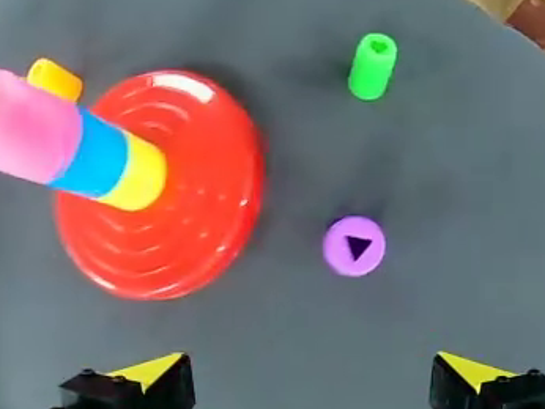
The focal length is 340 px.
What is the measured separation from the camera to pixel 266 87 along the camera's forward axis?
9.53 inches

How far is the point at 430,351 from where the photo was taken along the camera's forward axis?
0.202m

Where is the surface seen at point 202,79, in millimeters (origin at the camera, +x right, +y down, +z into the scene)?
(-51, -89, 222)

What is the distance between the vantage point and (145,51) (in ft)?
0.861

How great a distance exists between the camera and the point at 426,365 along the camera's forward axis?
201 mm

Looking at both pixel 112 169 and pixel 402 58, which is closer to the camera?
pixel 112 169

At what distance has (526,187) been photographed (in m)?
0.206

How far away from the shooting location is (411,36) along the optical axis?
233 mm

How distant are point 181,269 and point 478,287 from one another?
0.685 ft

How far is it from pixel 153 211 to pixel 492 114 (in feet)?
0.863

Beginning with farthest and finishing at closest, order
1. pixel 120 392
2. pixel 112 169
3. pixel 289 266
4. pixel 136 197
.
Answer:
pixel 289 266
pixel 136 197
pixel 112 169
pixel 120 392

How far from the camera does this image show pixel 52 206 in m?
0.258

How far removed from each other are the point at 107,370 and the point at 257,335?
141 mm

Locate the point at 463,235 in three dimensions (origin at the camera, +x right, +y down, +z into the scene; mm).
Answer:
(136, 20, 210)

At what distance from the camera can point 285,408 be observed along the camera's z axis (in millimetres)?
211

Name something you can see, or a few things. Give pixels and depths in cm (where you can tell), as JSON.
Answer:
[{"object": "orange cylinder", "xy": [55, 76]}, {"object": "pink cylinder", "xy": [16, 126]}, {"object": "purple cylinder", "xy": [355, 246], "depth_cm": 17.2}]

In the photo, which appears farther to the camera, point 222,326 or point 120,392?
point 222,326

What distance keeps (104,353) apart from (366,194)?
0.245 meters
